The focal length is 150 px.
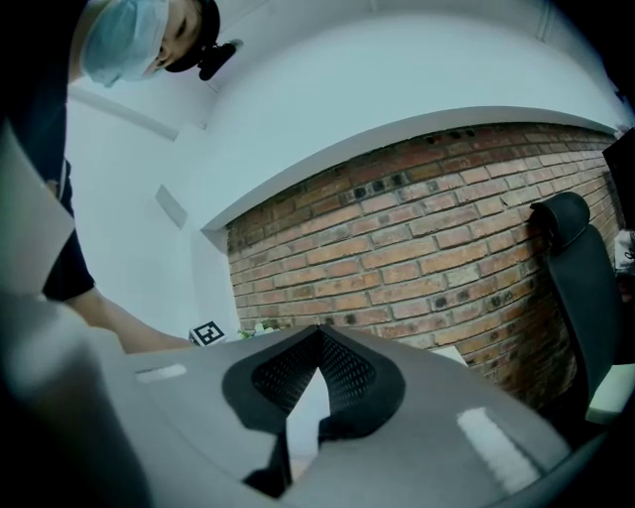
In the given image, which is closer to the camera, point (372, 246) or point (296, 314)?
point (372, 246)

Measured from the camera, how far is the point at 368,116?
1.123ft

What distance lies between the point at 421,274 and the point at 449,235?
151 millimetres

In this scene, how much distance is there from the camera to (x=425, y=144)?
0.404 meters

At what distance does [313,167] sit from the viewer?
468 millimetres

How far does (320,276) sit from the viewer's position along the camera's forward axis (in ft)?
1.746

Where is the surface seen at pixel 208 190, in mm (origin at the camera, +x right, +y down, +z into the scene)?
(-565, -311, 629)

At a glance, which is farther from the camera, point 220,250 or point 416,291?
point 220,250

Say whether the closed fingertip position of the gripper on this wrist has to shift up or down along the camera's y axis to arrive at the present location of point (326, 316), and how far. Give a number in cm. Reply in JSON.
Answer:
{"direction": "down", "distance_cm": 17.5}

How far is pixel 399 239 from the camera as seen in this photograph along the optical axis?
0.437 m

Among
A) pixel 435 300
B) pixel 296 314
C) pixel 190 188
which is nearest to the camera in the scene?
pixel 435 300

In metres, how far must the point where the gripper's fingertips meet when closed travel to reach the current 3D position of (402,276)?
0.412

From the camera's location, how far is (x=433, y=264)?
0.390 metres

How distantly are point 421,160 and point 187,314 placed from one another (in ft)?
3.640

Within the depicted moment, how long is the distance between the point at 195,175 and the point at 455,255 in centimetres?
125.3

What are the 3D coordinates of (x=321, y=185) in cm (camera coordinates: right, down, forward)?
(0.7, -26.2, 55.4)

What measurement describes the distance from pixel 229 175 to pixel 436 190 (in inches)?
31.65

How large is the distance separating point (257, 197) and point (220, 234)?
0.378m

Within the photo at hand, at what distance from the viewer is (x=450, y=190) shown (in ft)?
1.226

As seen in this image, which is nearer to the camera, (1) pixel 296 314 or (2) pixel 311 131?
(2) pixel 311 131

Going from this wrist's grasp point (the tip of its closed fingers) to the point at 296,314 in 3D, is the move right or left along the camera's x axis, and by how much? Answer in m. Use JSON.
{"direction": "left", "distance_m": 0.087}

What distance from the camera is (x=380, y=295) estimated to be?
0.447 metres

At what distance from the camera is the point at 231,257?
74.3cm

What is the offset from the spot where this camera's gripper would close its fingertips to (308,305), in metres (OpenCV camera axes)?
(-0.038, 0.145, 0.437)

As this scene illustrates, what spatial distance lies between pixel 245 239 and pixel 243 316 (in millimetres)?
389

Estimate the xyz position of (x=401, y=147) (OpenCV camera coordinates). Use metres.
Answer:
(0.293, -0.380, 0.438)

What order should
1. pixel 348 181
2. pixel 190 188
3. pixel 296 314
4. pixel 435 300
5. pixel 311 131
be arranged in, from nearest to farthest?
pixel 435 300, pixel 311 131, pixel 348 181, pixel 296 314, pixel 190 188
